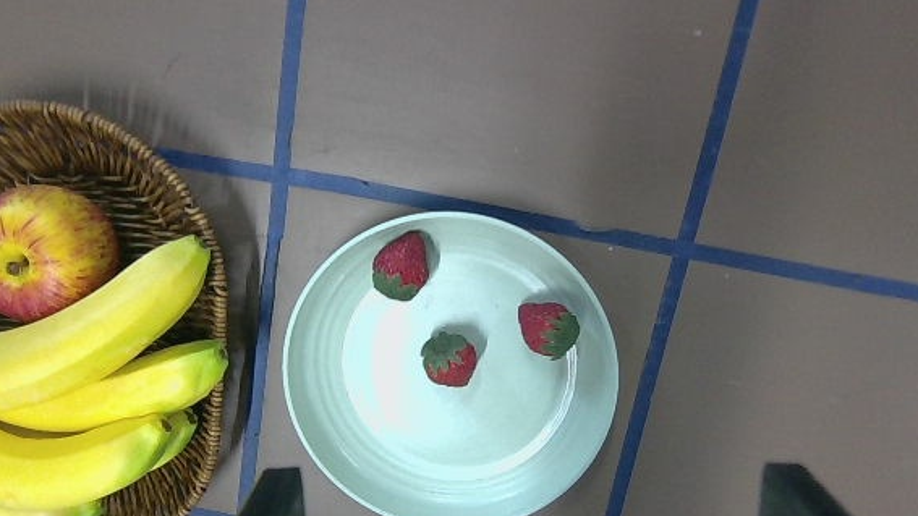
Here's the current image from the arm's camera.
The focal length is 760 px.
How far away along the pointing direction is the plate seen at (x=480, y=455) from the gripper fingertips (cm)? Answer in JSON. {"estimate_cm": 29.2}
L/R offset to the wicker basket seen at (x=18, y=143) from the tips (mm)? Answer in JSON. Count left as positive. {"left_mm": 277}
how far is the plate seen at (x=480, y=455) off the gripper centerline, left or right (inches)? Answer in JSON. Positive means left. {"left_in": 0.6}
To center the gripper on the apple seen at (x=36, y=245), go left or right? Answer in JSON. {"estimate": "left"}
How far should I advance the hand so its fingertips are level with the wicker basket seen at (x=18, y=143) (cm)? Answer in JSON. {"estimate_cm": 28.2}
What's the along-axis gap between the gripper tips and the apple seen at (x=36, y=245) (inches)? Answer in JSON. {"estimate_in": 9.2}
